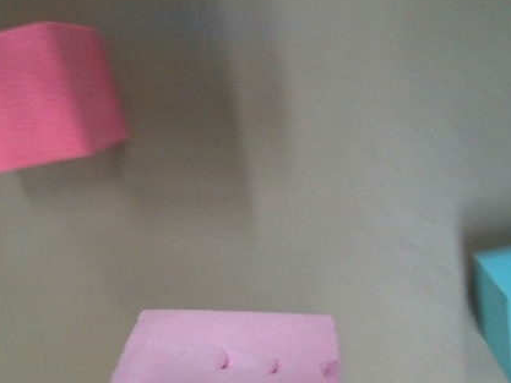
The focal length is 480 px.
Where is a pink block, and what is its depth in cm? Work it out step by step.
Location: (30, 96)
Edges: (12, 30), (39, 164)
Size in the image = √((39 − 12)² + (164 − 30)²) = 137 px
True size ≈ 5.8 cm
Distance from the camera = focal length × true size / size in the image = 480 × 5.8 / 137 = 20.3 cm
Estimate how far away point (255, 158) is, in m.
0.28
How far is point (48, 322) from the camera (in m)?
0.34
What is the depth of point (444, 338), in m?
0.31
